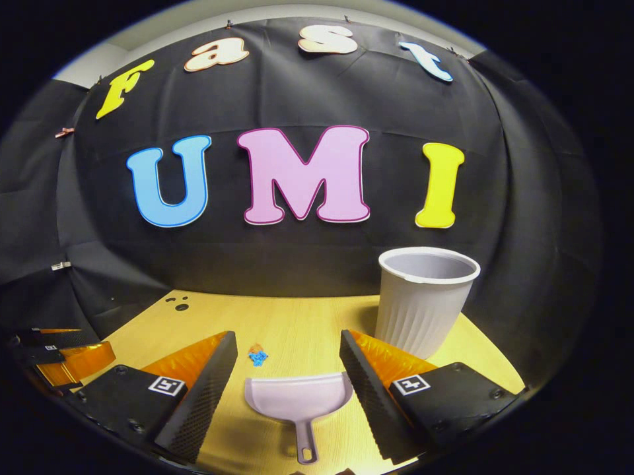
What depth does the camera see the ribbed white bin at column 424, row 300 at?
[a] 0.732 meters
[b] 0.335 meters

[b]

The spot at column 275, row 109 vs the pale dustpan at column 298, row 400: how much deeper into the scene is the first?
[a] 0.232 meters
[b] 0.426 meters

[a]

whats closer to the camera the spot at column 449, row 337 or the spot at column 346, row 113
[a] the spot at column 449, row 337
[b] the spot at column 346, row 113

[a]

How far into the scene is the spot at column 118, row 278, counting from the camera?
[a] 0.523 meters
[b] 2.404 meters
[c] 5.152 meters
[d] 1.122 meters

[a]

